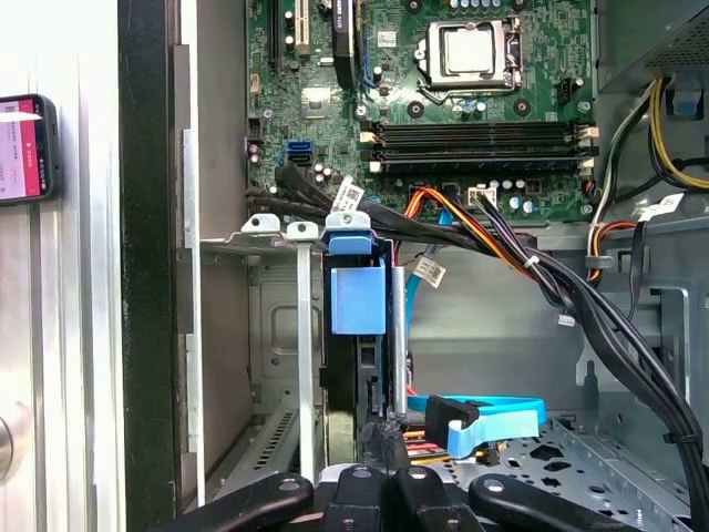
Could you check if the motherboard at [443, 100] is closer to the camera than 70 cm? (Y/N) Y
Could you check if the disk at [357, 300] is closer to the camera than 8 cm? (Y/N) N
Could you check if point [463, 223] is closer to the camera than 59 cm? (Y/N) Y
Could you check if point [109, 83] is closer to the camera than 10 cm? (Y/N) N
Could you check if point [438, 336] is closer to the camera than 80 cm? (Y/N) Y
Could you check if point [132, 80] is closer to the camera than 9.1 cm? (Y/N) N
